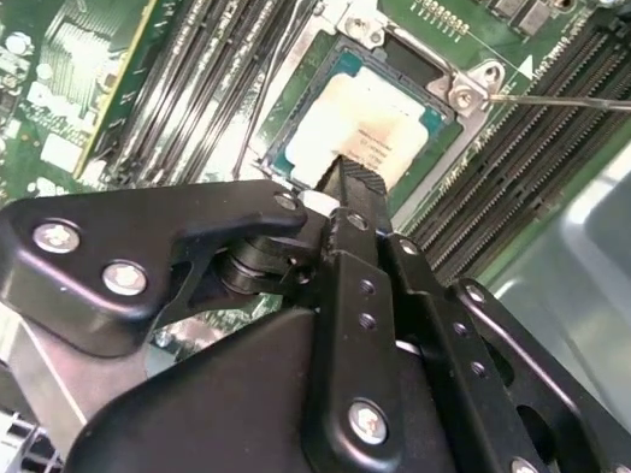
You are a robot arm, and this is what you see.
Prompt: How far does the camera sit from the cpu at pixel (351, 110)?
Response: About 7 in

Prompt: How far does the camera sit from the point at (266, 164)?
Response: About 7 in

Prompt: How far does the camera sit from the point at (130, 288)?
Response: About 3 in

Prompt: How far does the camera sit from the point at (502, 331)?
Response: About 4 in

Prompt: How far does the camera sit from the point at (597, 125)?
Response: About 7 in

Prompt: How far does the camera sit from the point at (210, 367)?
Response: About 3 in

